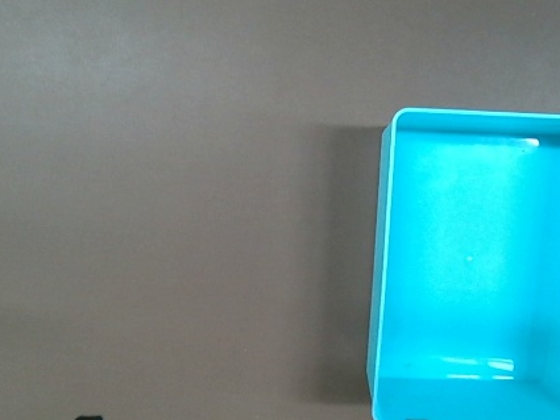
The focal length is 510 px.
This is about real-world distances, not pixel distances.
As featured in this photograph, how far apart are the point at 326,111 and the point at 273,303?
0.232m

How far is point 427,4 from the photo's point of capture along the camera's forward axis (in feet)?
1.883

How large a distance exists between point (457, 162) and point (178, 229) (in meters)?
0.333

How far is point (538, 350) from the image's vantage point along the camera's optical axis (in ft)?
1.963

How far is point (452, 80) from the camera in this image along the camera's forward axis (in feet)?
1.904

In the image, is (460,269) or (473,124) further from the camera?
(460,269)

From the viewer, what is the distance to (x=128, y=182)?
0.595 meters

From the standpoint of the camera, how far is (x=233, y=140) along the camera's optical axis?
590 mm

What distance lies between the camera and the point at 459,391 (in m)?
0.580

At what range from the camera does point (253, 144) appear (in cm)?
58.9

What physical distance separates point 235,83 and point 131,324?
1.013ft

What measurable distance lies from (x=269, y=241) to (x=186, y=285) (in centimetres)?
11.2

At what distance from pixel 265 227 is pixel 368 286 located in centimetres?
14.1

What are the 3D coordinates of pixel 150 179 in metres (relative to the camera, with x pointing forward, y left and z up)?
(0.594, 0.148, 0.034)

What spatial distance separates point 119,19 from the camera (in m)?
0.580

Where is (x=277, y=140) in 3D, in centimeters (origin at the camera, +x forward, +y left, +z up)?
(58.9, 0.3, 7.9)

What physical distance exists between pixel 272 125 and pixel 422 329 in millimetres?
301

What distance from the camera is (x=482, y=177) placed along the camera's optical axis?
23.14 inches

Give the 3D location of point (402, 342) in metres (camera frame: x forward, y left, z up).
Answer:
(0.607, -0.149, -0.162)
